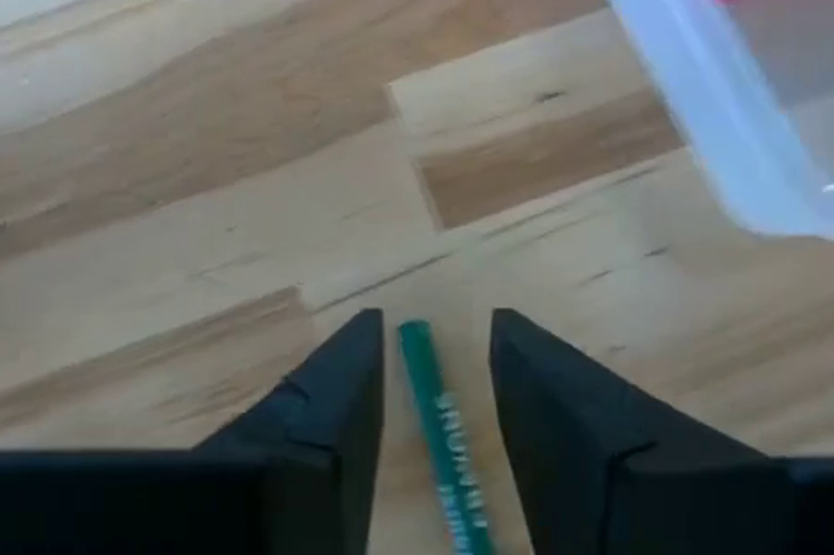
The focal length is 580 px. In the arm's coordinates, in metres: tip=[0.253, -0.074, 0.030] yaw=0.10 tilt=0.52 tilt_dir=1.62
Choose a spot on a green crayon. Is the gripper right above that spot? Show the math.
Green crayon: at (438, 422)
Where the gripper would land: (426, 340)
Error right in the image: about 0.003 m
Error up in the image: about -0.020 m
Image right, in the arm's axes = (cos(yaw), sin(yaw)) = (cos(0.10), sin(0.10)) = (0.995, 0.100)
Image up, in the arm's axes = (-sin(yaw), cos(yaw)) = (-0.100, 0.995)
Move = error right * image right + error up * image up = 0.003 * (0.995, 0.100) + (-0.020) * (-0.100, 0.995) = (0.005, -0.020) m
Target = tip + move = (0.253, -0.074) + (0.005, -0.020) = (0.258, -0.094) m
Length of the move = sqrt(0.005^2 + (-0.020)^2) = 0.021 m
Lined up (within 0.02 m)? 0.021 >= 0.02, so no
